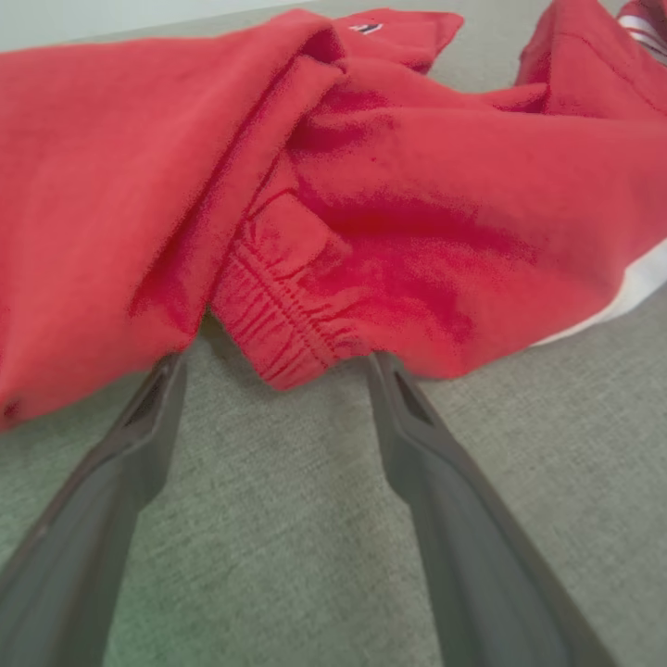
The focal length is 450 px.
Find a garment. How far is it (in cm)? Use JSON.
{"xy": [0, 223], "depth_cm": 10.2}
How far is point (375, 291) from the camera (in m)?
0.13
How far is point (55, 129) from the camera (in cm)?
10.7
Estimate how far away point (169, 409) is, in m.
0.09
